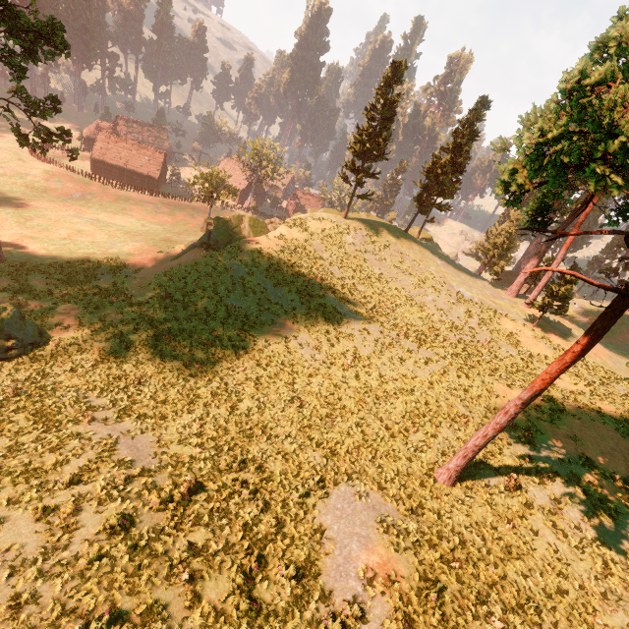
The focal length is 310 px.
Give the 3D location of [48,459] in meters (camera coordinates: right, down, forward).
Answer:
(-9.98, 5.44, 11.80)

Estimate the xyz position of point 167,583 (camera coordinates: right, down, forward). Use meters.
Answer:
(-3.96, 7.24, 8.47)

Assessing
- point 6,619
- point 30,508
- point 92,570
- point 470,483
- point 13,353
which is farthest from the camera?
point 13,353

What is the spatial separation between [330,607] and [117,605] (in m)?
5.49

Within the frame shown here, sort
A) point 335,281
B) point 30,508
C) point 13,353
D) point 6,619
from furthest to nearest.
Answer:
point 335,281
point 13,353
point 30,508
point 6,619

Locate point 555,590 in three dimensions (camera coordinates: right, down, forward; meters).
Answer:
(8.24, 9.41, 10.73)

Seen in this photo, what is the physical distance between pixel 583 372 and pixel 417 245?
22160mm

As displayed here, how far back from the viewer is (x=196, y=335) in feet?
71.9

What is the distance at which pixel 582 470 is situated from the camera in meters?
15.4

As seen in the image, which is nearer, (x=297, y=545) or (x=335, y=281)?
(x=297, y=545)

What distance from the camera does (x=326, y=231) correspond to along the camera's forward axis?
36750 millimetres

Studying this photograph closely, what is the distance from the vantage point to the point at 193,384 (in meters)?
18.2

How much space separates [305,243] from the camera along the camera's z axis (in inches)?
1361

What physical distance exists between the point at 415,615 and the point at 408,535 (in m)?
2.73

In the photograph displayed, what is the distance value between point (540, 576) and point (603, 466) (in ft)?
29.2

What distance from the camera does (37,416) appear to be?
1380 centimetres

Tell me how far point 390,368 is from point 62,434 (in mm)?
16975

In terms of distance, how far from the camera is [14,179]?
46156mm

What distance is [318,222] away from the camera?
37.6 m

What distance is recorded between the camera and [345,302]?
2841 centimetres

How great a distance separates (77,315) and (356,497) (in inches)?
863

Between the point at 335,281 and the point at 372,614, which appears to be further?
the point at 335,281
